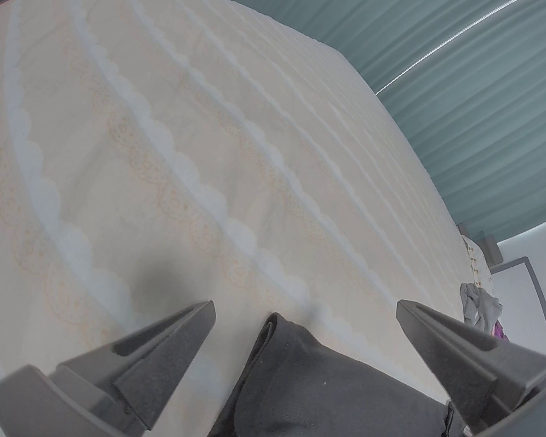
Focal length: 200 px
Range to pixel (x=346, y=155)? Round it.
28 cm
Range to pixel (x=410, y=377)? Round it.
18 cm
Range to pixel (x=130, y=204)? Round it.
10 cm
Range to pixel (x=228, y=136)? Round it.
16 cm
